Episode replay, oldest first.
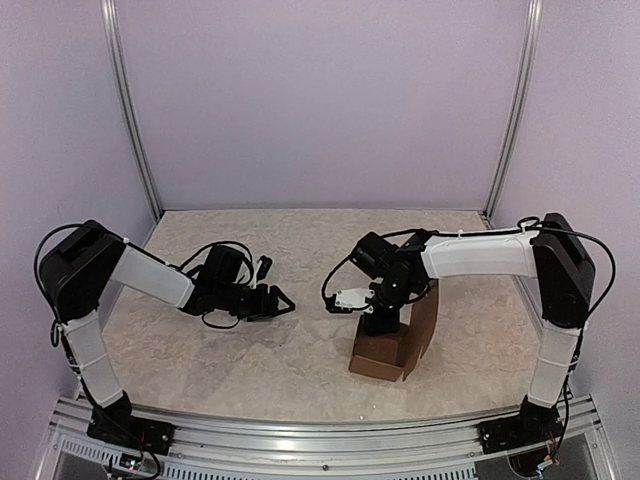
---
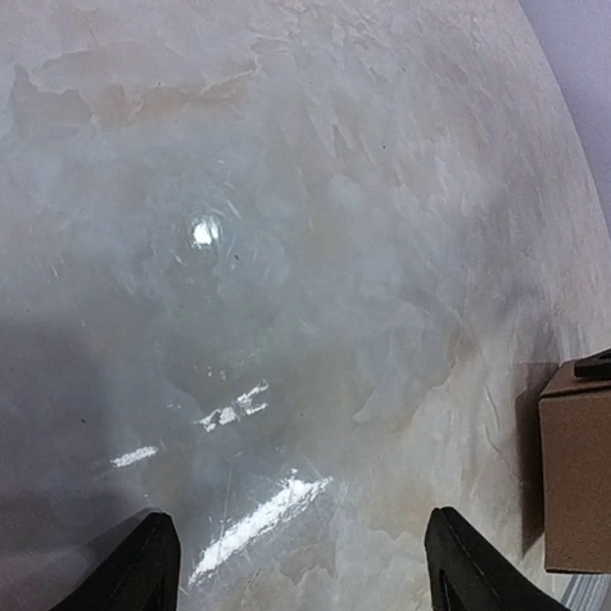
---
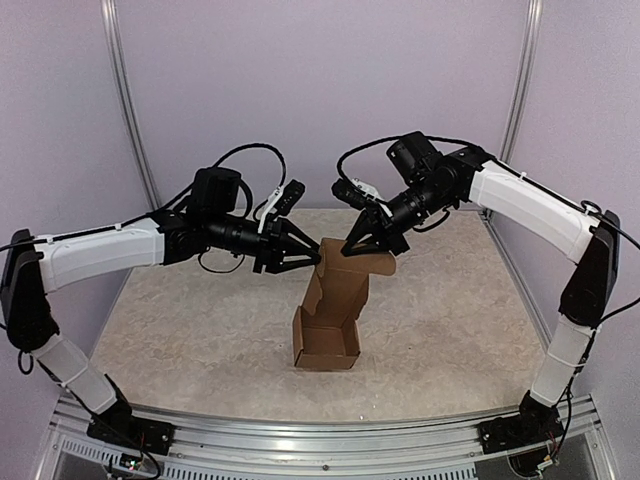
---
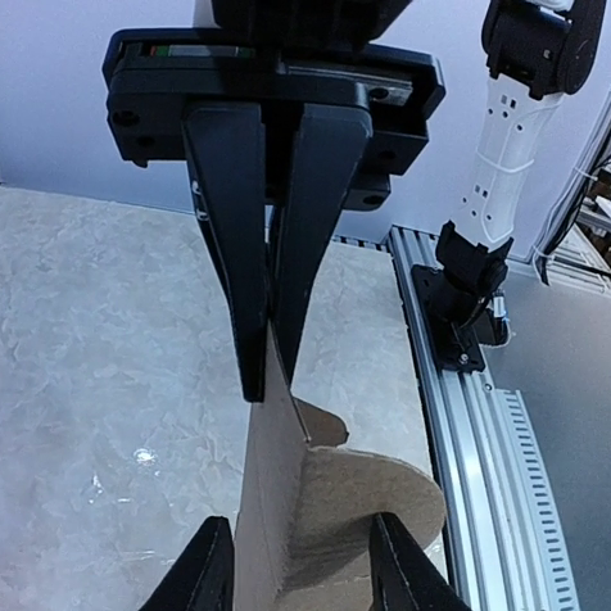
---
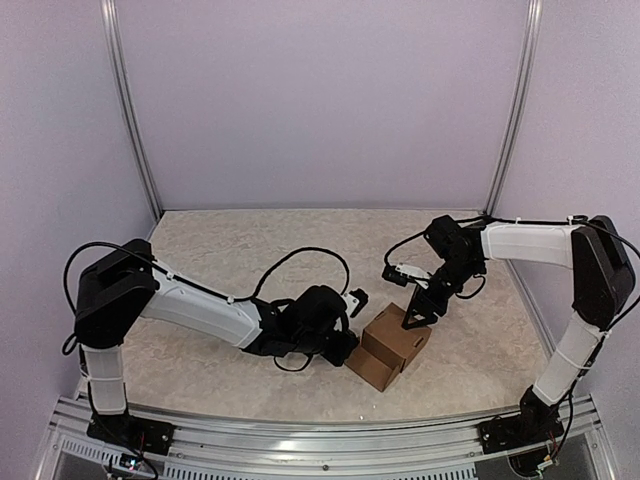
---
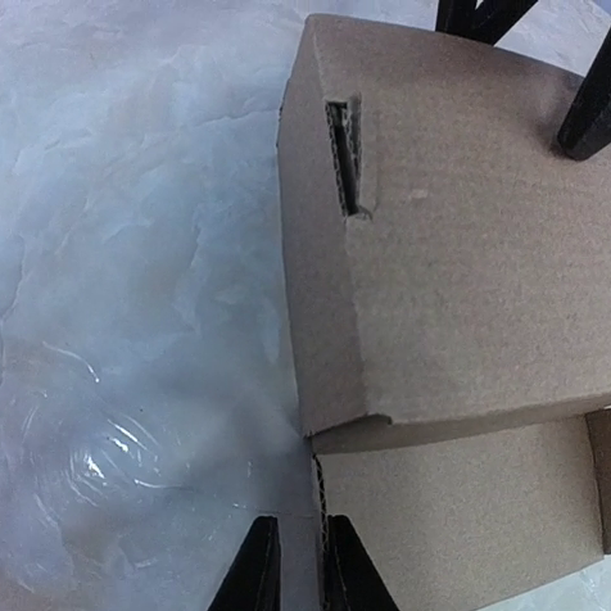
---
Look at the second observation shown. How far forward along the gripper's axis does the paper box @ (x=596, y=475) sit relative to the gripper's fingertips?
approximately 0.069 meters

